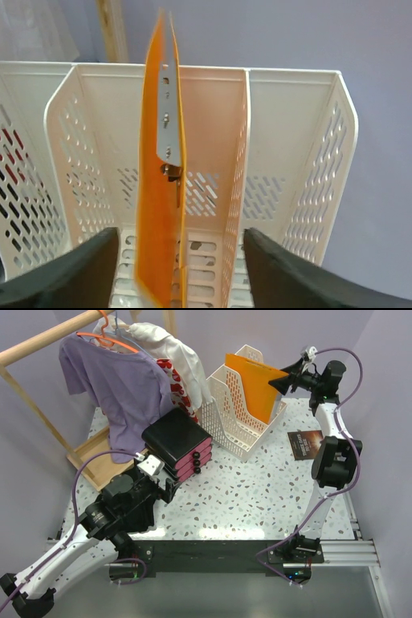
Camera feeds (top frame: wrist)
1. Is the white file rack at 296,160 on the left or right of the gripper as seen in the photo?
Right, no doubt.
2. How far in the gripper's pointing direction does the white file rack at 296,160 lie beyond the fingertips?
About 171 mm along the axis.
